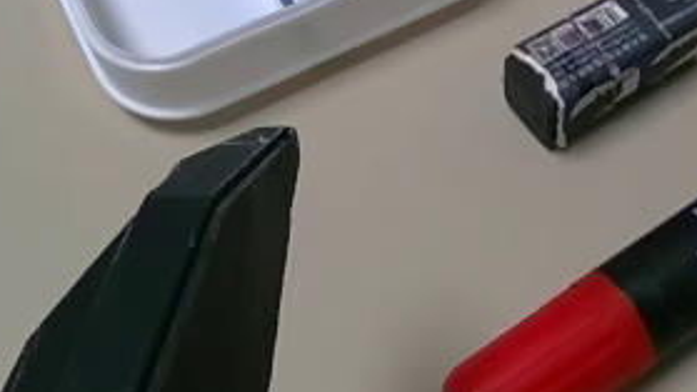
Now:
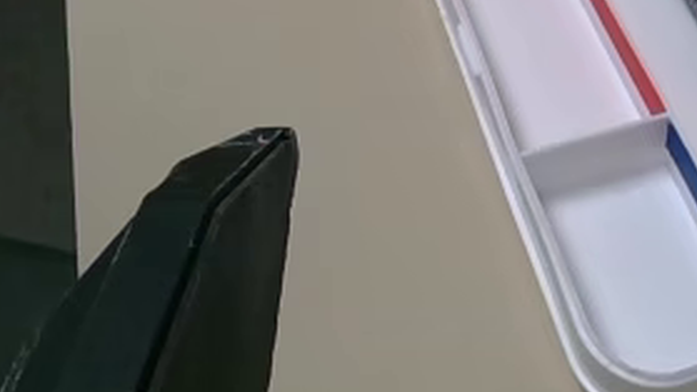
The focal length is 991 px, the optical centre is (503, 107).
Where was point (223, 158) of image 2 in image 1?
on the gripper
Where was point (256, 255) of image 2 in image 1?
on the gripper
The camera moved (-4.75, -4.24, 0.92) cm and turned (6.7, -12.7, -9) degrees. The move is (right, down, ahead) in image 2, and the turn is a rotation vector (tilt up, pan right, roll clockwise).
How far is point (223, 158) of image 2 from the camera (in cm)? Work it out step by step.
In image 1: it moves with the camera, so can't triangulate
Depth by eye ≈ 10.4 cm
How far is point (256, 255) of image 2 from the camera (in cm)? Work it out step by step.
In image 1: it moves with the camera, so can't triangulate
Depth by eye ≈ 10.3 cm
